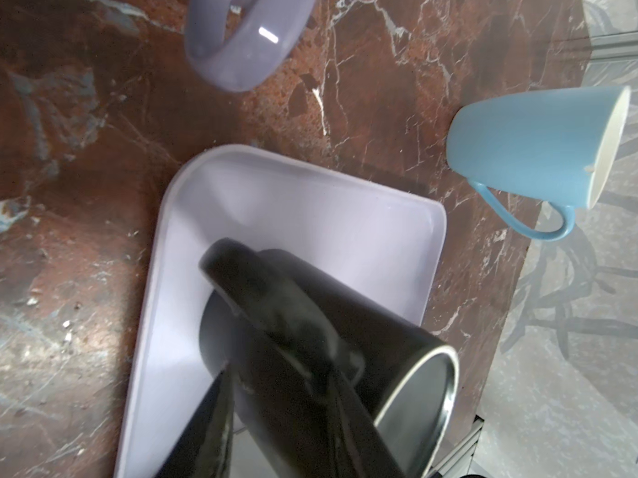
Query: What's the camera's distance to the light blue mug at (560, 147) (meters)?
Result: 0.216m
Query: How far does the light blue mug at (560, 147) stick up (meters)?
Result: 0.104m
